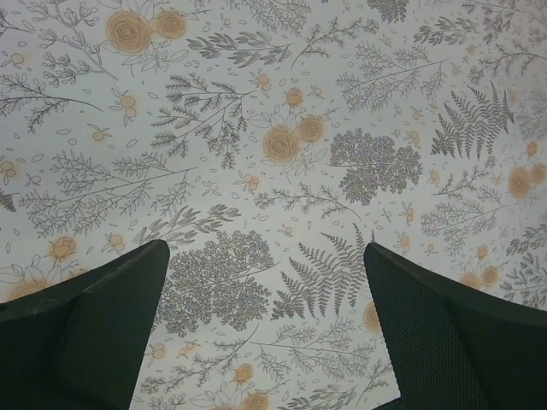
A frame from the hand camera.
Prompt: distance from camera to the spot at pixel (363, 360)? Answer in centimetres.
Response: 40 cm

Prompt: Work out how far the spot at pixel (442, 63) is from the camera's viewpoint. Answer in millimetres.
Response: 427 mm

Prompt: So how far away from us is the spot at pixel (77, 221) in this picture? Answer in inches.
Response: 12 in

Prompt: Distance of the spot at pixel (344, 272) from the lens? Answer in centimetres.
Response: 39 cm

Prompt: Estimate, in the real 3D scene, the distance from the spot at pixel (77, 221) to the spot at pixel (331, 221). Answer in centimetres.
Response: 26 cm

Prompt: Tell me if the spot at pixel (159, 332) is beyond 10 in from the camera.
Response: yes

